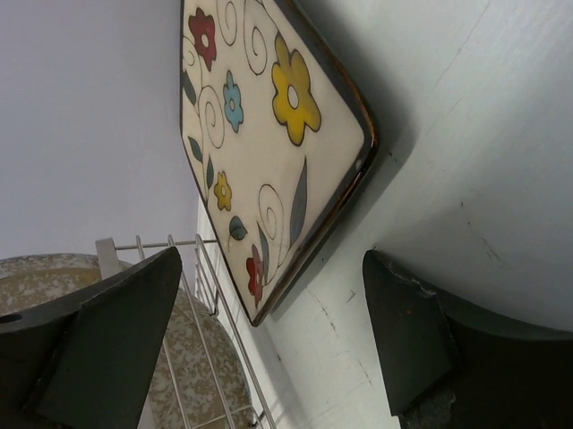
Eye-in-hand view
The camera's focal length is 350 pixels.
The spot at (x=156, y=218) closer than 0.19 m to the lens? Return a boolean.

False

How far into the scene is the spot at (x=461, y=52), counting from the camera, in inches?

Around 3.7 in.

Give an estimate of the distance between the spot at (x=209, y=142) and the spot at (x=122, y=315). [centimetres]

Around 22.2 cm.

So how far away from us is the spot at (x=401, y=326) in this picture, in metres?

Around 0.101 m.

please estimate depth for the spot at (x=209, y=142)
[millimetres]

Around 296 mm.

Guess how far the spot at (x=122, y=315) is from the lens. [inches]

Around 3.8 in.

